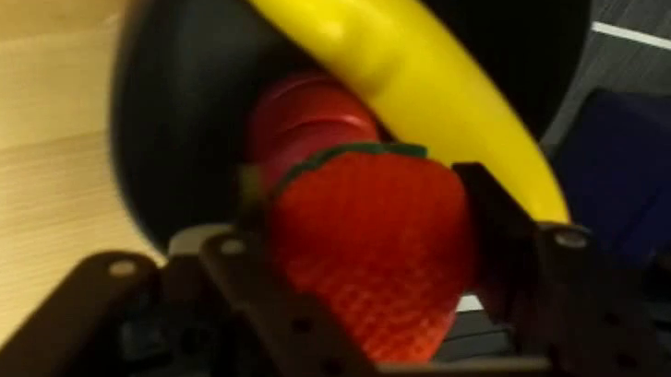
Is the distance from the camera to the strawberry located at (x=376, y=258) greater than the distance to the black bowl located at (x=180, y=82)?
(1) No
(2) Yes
1
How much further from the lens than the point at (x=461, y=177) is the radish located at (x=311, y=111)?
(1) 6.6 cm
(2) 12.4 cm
1
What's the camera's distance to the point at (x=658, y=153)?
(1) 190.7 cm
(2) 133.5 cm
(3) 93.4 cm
2
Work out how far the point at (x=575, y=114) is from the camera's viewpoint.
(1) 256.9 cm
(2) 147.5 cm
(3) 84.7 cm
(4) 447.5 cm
2
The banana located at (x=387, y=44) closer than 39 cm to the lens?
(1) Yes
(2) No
1
